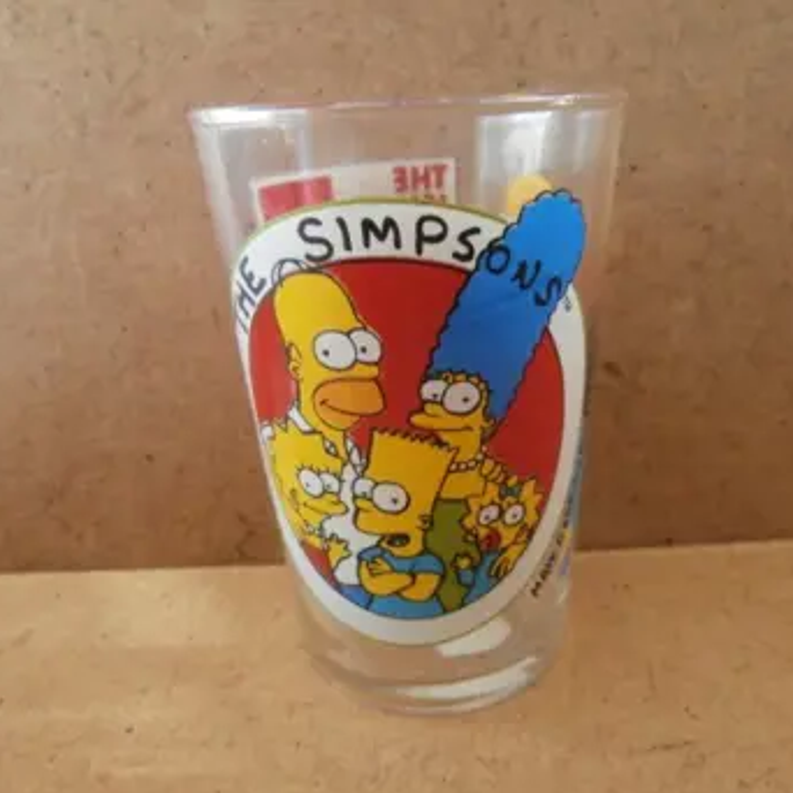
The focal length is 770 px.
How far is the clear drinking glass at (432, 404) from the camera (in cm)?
16.2
